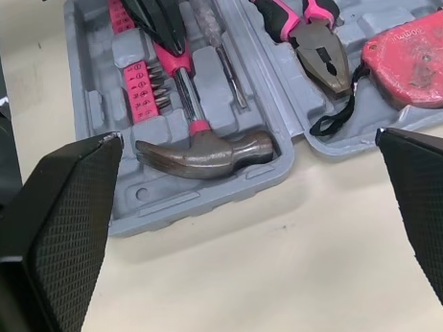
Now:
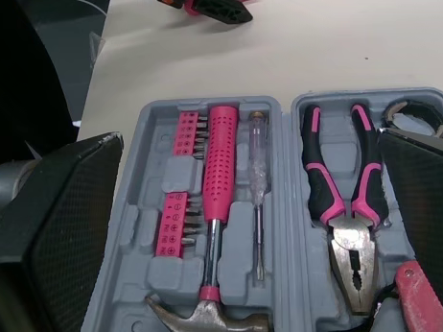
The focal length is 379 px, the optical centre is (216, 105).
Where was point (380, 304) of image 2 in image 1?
[356, 84]
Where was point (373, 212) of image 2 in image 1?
[326, 11]
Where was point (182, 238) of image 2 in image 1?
[155, 100]
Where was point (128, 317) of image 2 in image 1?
[128, 189]
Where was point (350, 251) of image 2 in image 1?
[317, 50]
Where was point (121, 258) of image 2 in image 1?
hidden
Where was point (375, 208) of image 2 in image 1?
[327, 8]
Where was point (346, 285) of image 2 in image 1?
[323, 76]
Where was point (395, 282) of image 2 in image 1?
[363, 60]
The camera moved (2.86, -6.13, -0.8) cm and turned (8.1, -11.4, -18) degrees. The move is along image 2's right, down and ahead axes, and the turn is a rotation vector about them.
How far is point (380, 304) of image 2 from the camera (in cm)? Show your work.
In image 1: (356, 84)
Lens distortion: small
Corrected for the turn = (356, 84) rotated by (-8.1, 11.4, 18) degrees = (442, 200)
Parallax in y = 200 - 304 = -104 px
Pixels from centre = 200 - 105 = 95 px
Depth = (focal length * move down - pixels from centre * move ahead) / parallax = (379 * (-6.13) - 95 * (-0.8)) / (-104) = (-2323.27 - (-76)) / (-104) = -2247.27 / (-104) = 21.6 cm
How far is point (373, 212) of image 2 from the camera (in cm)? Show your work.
In image 1: (326, 11)
Lens distortion: small
Corrected for the turn = (326, 11) rotated by (-8.1, 11.4, 18) degrees = (428, 113)
Parallax in y = 113 - 212 = -99 px
Pixels from centre = 113 - 105 = 8 px
Depth = (focal length * move down - pixels from centre * move ahead) / parallax = (379 * (-6.13) - 8 * (-0.8)) / (-99) = (-2323.27 - (-6.4)) / (-99) = -2316.87 / (-99) = 23.4 cm
